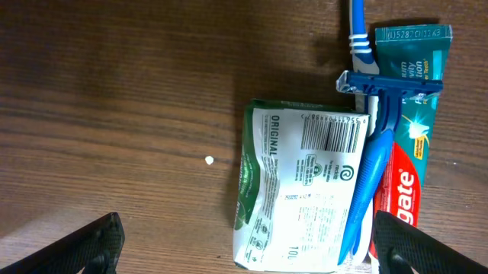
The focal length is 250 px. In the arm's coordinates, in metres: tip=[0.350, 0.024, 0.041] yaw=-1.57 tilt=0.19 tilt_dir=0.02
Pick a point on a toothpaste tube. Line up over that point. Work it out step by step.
Toothpaste tube: pixel (412, 46)
Spot straight below the gripper: (242, 187)
Gap right in the image ≈ 0.082 m
Gap up in the image ≈ 0.071 m
Image right, in the arm's axes = (cos(yaw), sin(yaw)) = (cos(-1.57), sin(-1.57)) = (0.001, -1.000)
Image up, in the arm's axes = (-sin(yaw), cos(yaw)) = (1.000, 0.001)
Move = gap right × image right + gap up × image up = 0.082 × (0.001, -1.000) + 0.071 × (1.000, 0.001) = (0.071, -0.082) m
Goal = tip + move = (0.350, 0.024) + (0.071, -0.082) = (0.421, -0.058) m
Distance to move = √(0.071² + (-0.082)²) = 0.108 m
Lined up before moving (within 0.02 m)? 0.108 ≥ 0.02, so no
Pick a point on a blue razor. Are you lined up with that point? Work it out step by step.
Blue razor: pixel (392, 88)
Spot straight below the gripper: (242, 187)
Gap right in the image ≈ 0.066 m
Gap up in the image ≈ 0.052 m
Image right, in the arm's axes = (cos(yaw), sin(yaw)) = (cos(-1.57), sin(-1.57)) = (0.001, -1.000)
Image up, in the arm's axes = (-sin(yaw), cos(yaw)) = (1.000, 0.001)
Move = gap right × image right + gap up × image up = 0.066 × (0.001, -1.000) + 0.052 × (1.000, 0.001) = (0.052, -0.066) m
Goal = tip + move = (0.350, 0.024) + (0.052, -0.066) = (0.402, -0.042) m
Distance to move = √(0.052² + (-0.066)²) = 0.084 m
Lined up (within 0.02 m)? 0.084 ≥ 0.02, so no
